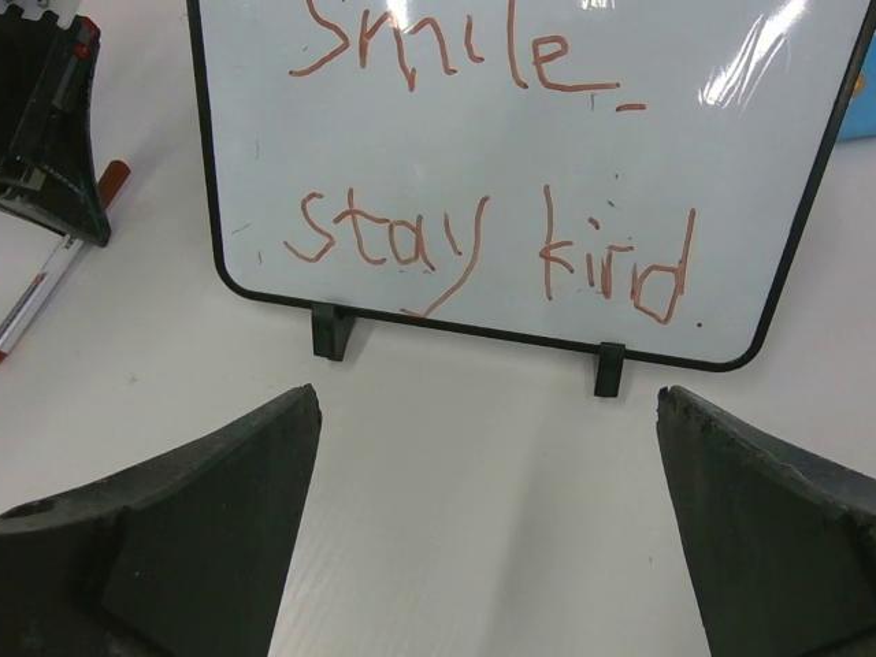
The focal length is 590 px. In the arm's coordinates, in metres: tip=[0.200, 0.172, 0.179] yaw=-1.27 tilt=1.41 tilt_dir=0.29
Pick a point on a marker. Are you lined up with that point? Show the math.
Marker: at (33, 297)
Going straight down, the gripper lands at: (478, 532)
Gap right in the picture ≈ -0.266 m
Gap up in the picture ≈ 0.131 m
Picture right, in the arm's axes = (cos(yaw), sin(yaw)) = (cos(-1.27), sin(-1.27)) = (0.296, -0.955)
Picture up, in the arm's axes = (-sin(yaw), cos(yaw)) = (0.955, 0.296)
Move = gap right × picture right + gap up × picture up = -0.266 × (0.296, -0.955) + 0.131 × (0.955, 0.296) = (0.046, 0.293) m
New position = tip + move = (0.200, 0.172) + (0.046, 0.293) = (0.246, 0.465) m
Distance to move = √(0.046² + 0.293²) = 0.297 m
Lined up (within 0.02 m)? 0.297 ≥ 0.02, so no
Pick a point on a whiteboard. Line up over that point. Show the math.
Whiteboard: at (522, 170)
Going straight down, the gripper lands at: (478, 532)
Gap right in the picture ≈ 0.018 m
Gap up in the picture ≈ 0.145 m
Picture right, in the arm's axes = (cos(yaw), sin(yaw)) = (cos(-1.27), sin(-1.27)) = (0.296, -0.955)
Picture up, in the arm's axes = (-sin(yaw), cos(yaw)) = (0.955, 0.296)
Move = gap right × picture right + gap up × picture up = 0.018 × (0.296, -0.955) + 0.145 × (0.955, 0.296) = (0.144, 0.026) m
New position = tip + move = (0.200, 0.172) + (0.144, 0.026) = (0.344, 0.198) m
Distance to move = √(0.144² + 0.026²) = 0.146 m
Lined up before the move (within 0.02 m)? 0.146 ≥ 0.02, so no
